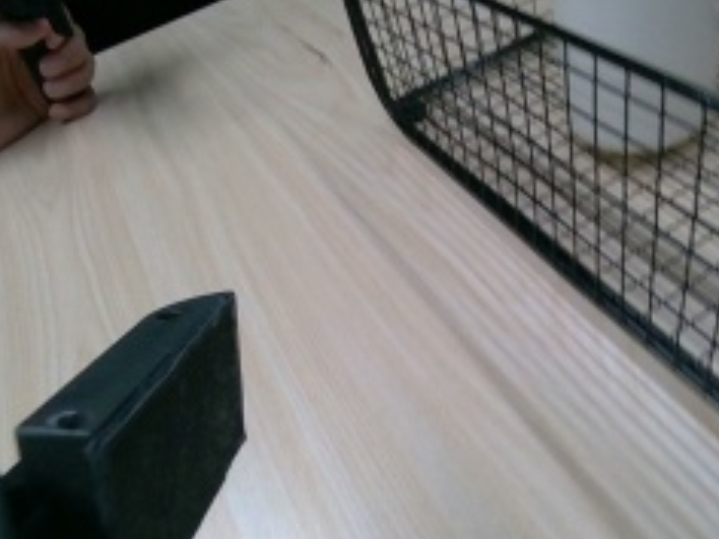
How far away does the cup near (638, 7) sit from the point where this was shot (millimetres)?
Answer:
231 mm from the camera.
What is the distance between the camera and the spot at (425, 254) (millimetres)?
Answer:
Maybe 289 mm.
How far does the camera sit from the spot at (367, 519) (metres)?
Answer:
Approximately 0.210 m.
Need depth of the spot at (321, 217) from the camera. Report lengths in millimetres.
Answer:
Somewhere near 330 mm.
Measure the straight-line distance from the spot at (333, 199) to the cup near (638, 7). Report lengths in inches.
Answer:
They're about 6.6 in apart.
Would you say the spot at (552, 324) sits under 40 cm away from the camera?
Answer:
Yes
